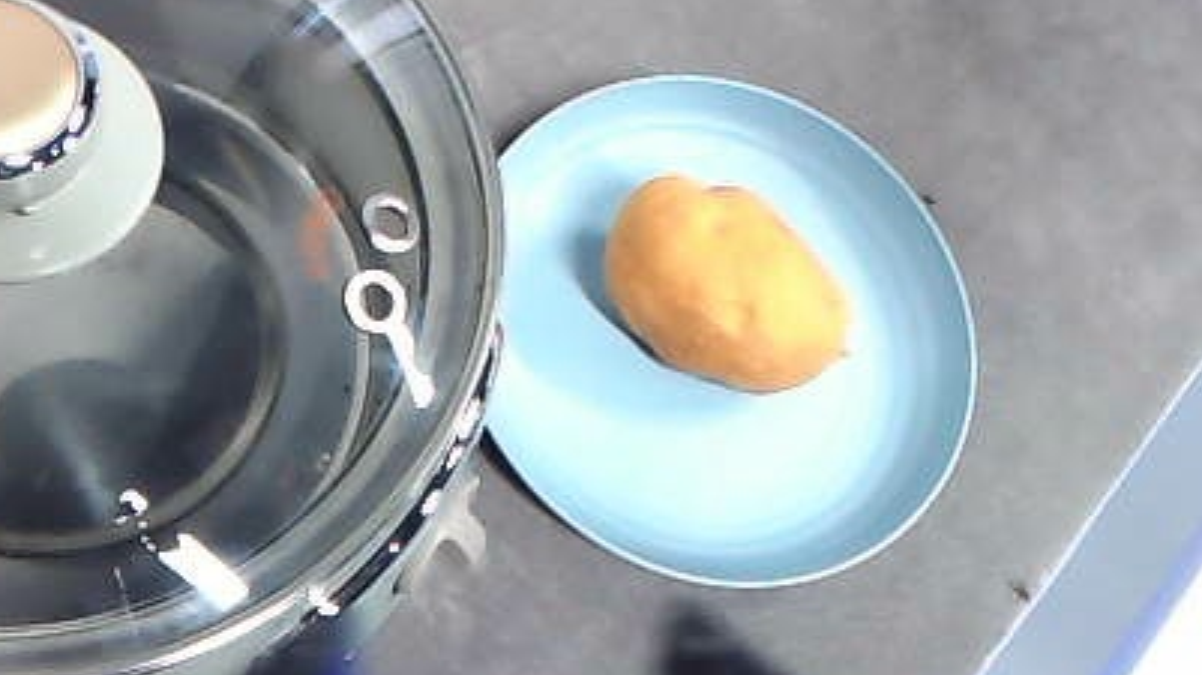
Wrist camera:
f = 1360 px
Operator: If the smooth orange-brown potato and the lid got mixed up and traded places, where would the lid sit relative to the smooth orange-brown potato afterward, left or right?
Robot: right
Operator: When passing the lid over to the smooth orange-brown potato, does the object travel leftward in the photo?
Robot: no
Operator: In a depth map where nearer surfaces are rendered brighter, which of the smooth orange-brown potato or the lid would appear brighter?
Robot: the lid
